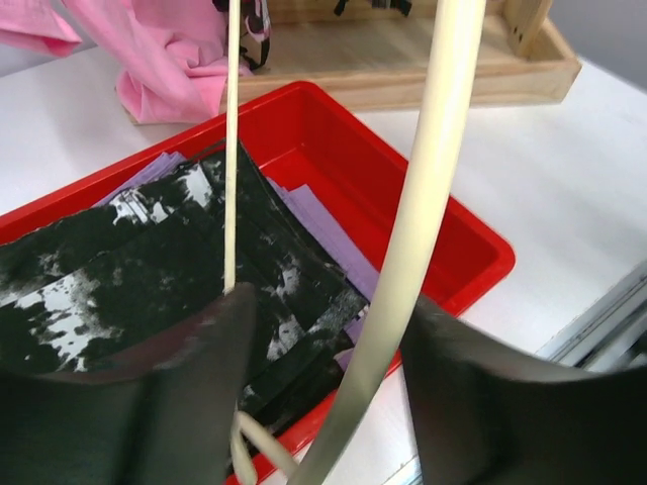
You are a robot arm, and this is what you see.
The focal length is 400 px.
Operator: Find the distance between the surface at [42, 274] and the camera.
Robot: ~27.8 centimeters
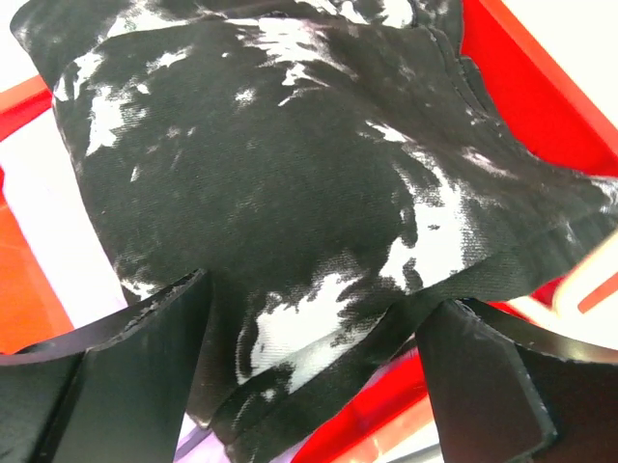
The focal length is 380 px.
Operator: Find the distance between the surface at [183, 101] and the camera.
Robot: ~16.9 centimeters
